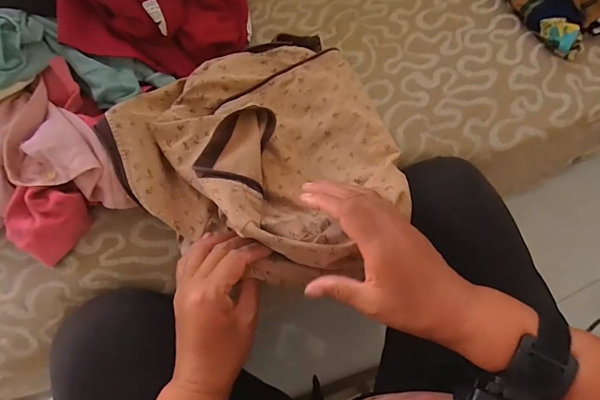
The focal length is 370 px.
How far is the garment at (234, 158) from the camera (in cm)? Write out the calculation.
Edges: (243, 51), (358, 279)
True size: about 27.6 cm
Apparent size = sqrt((358 - 243)^2 + (279 - 51)^2) = 255 px
Distance from the camera = focal length * true size / apparent size = 370 * 27.6 / 255 = 40.0 cm
